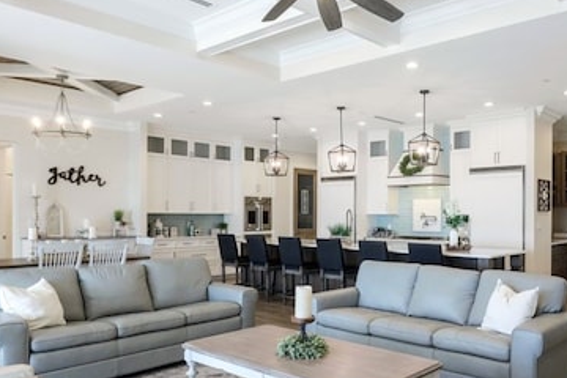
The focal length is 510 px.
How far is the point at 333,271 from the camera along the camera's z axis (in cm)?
673

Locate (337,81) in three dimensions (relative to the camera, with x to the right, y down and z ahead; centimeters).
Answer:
(65, -123, 592)

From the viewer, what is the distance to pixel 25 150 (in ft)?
27.9

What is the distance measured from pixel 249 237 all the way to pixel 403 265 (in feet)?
12.9

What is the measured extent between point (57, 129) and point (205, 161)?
9.27 ft

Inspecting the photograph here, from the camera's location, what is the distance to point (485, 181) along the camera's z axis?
7.49m

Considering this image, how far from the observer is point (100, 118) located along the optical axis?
9150mm

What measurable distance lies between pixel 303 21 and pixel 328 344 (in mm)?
2688

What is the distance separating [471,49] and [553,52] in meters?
0.79

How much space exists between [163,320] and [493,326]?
8.96 ft

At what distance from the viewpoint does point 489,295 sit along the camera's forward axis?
3.84 m

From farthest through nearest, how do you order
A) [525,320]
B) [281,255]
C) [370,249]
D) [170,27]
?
[281,255] > [370,249] > [170,27] > [525,320]

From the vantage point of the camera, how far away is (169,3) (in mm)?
4798

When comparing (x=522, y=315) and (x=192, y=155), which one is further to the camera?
(x=192, y=155)

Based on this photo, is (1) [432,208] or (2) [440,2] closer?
(2) [440,2]

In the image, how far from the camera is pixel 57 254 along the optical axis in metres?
6.12

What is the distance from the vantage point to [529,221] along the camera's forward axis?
6875mm

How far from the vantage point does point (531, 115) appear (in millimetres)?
6928

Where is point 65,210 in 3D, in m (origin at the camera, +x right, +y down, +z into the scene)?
(-3.42, 0.37, 8.78)

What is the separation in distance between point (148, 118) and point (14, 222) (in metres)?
2.59

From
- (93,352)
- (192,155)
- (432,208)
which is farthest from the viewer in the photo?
(192,155)

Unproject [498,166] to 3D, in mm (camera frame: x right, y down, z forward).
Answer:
(3256, -352, 7329)

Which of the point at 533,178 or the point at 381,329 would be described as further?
the point at 533,178
